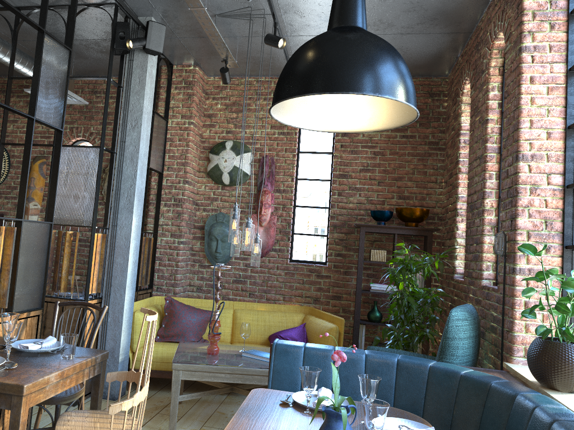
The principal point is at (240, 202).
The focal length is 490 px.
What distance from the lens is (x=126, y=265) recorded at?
4.20 meters

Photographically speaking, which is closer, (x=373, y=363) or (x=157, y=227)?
(x=373, y=363)

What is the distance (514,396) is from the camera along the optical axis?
217cm

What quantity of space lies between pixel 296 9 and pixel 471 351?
9.39 ft

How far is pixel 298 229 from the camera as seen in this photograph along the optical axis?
18.2 feet

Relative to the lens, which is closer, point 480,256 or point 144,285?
point 480,256

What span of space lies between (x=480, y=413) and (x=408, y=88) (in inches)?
64.4

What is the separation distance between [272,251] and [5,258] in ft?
9.90

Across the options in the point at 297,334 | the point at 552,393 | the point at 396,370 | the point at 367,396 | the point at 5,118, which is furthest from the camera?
the point at 297,334

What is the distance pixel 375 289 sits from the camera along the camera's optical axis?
4906 mm

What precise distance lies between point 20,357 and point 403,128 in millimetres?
4314

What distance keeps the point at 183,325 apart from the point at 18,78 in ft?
8.86

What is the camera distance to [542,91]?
289 centimetres

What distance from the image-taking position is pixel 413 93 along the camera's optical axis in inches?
64.7

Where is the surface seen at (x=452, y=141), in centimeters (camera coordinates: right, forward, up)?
(206, 480, 59)

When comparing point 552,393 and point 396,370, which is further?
point 396,370

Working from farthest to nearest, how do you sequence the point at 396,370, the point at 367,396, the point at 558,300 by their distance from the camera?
the point at 396,370 → the point at 558,300 → the point at 367,396

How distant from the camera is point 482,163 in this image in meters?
3.64

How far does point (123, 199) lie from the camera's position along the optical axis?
4.27 meters

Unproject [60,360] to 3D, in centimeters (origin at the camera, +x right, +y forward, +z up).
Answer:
(-90, 247, -79)

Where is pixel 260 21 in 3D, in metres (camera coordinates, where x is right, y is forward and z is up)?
(0.18, 4.31, 1.58)

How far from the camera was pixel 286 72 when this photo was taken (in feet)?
5.55

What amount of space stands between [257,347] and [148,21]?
2.93 meters
